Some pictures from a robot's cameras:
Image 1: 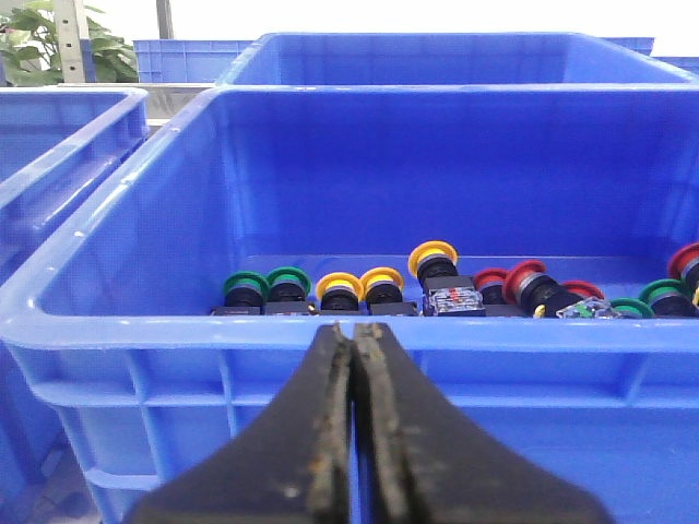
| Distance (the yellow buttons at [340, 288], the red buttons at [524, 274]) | 13.7 centimeters |
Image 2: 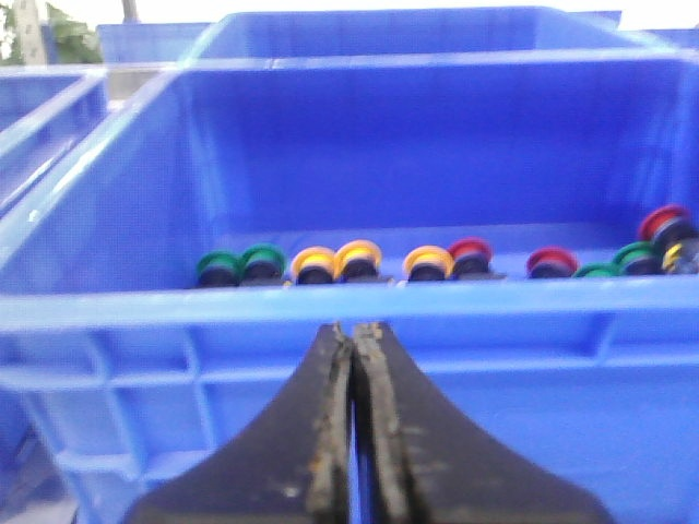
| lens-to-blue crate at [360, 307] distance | 16.4 centimeters |
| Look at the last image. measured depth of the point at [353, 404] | 10.8 centimeters |
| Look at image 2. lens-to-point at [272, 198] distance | 47.8 centimeters |
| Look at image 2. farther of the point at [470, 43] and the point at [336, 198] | the point at [470, 43] |
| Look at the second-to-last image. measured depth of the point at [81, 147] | 31.9 centimeters |
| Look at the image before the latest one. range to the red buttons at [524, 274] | 39.6 centimeters |
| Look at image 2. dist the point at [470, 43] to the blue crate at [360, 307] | 65.0 centimeters |
